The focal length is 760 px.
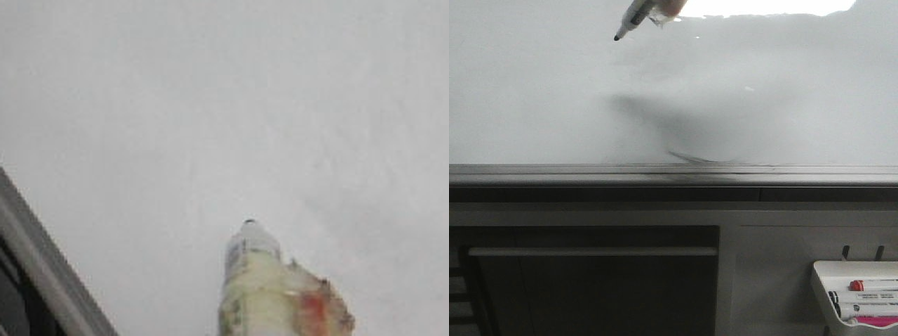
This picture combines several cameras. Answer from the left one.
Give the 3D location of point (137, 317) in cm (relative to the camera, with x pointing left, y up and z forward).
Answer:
(3.5, -6.1, 30.8)

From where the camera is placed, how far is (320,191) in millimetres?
258

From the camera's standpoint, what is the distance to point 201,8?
0.955ft

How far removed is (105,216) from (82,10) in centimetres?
8.7

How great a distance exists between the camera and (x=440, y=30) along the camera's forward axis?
0.233 m

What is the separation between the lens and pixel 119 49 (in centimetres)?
31.6

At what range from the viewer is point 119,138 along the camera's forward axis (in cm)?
31.5

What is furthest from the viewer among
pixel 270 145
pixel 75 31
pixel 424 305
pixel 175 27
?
pixel 75 31

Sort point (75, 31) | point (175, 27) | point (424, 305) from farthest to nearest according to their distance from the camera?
point (75, 31) → point (175, 27) → point (424, 305)

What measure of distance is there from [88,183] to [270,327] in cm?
20.6

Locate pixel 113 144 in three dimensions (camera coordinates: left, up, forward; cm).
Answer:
(4.5, 0.9, 31.7)

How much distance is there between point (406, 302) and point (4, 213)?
198 millimetres

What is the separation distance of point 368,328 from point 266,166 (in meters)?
0.067

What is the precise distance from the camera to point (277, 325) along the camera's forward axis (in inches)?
5.24

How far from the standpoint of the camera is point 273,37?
271 millimetres

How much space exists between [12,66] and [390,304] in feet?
0.684

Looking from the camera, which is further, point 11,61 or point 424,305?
point 11,61

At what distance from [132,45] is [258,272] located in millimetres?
176

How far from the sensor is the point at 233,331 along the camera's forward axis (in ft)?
0.434

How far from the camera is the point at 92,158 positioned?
0.324 metres

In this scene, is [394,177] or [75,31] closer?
[394,177]

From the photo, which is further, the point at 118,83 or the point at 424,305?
the point at 118,83

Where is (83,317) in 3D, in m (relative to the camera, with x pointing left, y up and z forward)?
(0.059, -0.063, 0.323)
